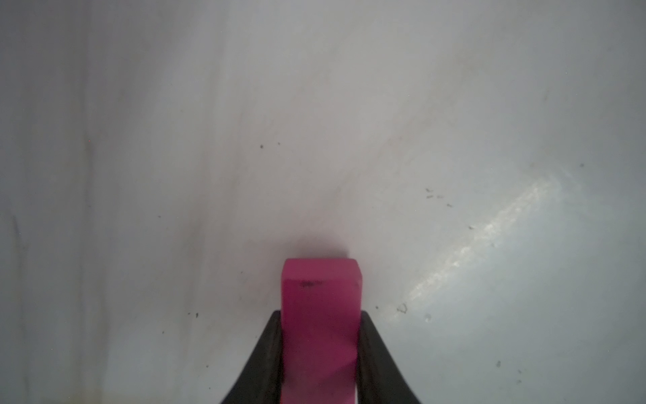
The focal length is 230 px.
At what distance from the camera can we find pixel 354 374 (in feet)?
0.270

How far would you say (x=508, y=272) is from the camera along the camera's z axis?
0.300ft

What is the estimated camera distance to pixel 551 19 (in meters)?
0.071

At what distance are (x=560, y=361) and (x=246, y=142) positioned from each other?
16.1 cm

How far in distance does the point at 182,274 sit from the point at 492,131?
0.446 ft

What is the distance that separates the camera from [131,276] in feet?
0.341

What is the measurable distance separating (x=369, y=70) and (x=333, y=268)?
6.7cm

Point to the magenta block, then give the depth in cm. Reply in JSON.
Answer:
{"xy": [320, 287], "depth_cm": 7.7}

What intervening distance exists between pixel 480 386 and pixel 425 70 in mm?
132

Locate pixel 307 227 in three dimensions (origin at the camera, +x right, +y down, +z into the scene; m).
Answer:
(-0.005, 0.012, 0.093)

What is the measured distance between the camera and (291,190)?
3.52 inches

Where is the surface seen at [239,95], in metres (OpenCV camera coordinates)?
(-0.029, -0.034, 0.082)

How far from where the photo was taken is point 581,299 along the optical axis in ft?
0.302

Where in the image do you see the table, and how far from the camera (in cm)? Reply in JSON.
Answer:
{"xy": [175, 140], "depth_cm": 8.8}

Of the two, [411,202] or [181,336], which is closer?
[411,202]

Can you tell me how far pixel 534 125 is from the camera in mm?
78

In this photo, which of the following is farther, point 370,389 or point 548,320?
point 548,320

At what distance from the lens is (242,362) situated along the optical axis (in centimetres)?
11.2
